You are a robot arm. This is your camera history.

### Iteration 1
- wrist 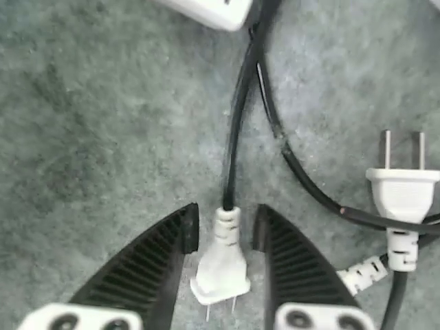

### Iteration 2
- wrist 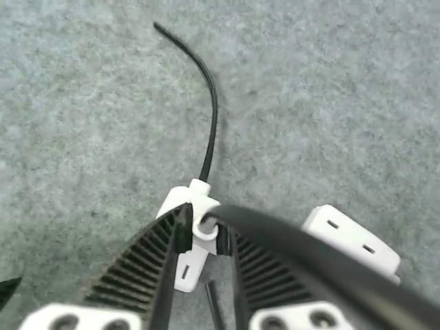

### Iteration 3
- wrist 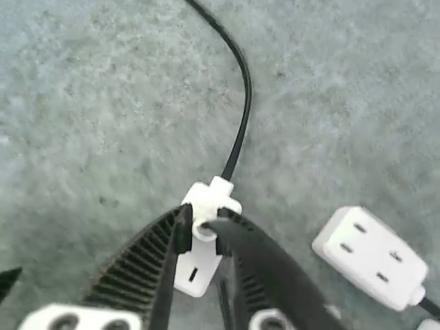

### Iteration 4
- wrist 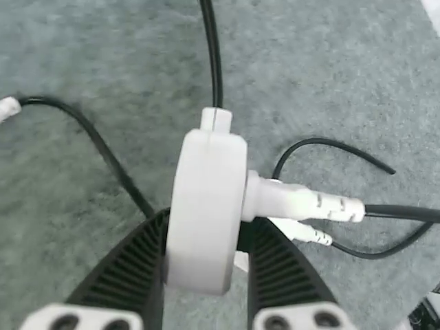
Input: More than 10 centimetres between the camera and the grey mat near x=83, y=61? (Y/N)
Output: Y
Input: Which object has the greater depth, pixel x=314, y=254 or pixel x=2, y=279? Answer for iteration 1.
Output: It would be pixel x=2, y=279.
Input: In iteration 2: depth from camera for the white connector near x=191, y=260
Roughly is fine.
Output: It's about 15 centimetres away.
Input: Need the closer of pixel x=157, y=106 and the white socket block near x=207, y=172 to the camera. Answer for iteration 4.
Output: Looks like the white socket block near x=207, y=172.
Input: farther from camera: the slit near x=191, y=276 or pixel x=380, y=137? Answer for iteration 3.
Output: Pixel x=380, y=137 is the farther one.
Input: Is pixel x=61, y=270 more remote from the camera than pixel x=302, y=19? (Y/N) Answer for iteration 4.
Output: N
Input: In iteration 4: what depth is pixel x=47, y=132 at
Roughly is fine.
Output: Maybe 17 centimetres.
